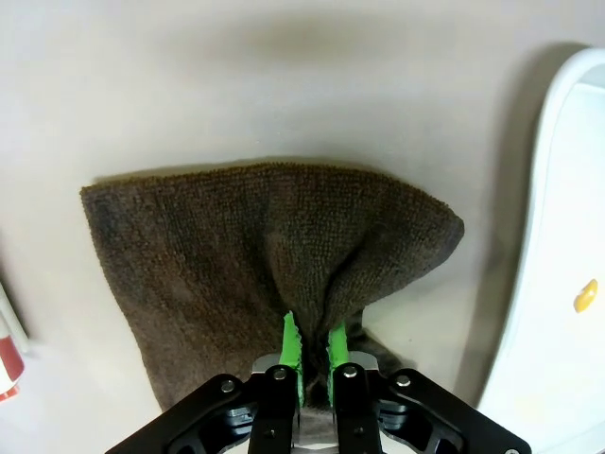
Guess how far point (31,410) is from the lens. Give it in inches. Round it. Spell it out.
Nine inches.

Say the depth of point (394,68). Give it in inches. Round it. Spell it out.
Five inches.

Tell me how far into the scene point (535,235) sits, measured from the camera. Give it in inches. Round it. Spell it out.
Four inches.

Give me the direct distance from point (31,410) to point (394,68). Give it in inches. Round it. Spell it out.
Fifteen inches.

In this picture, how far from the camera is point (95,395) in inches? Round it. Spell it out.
Eight inches.

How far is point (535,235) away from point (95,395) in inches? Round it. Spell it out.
Eleven inches.

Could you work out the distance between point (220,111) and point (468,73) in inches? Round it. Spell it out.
Four inches.

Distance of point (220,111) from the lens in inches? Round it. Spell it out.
Five inches.

